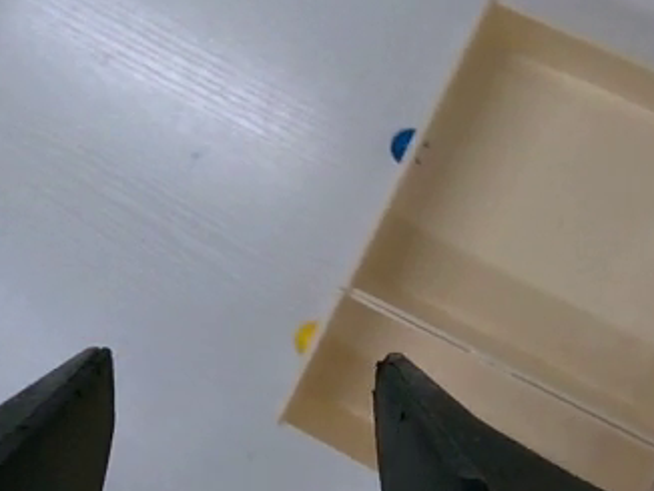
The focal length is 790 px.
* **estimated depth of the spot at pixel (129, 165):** 0.460 metres
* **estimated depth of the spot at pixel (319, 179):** 0.445 metres
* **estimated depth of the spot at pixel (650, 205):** 0.420 metres
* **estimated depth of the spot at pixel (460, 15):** 0.431 metres
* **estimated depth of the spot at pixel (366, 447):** 0.401 metres
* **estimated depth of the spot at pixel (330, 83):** 0.442 metres
